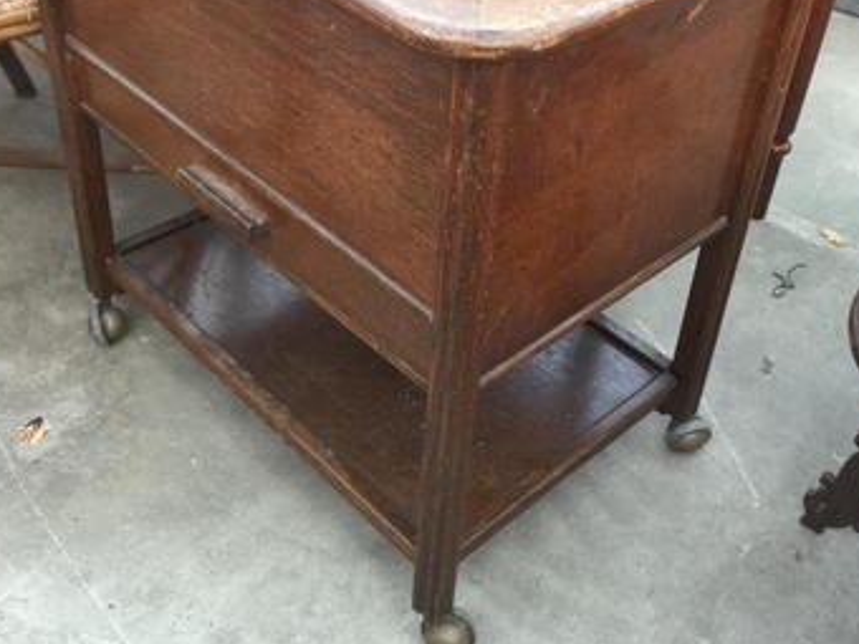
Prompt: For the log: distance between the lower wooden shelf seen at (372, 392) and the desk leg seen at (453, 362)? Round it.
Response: About 0.4 meters apart.

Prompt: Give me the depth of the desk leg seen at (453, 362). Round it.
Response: About 1.2 meters.

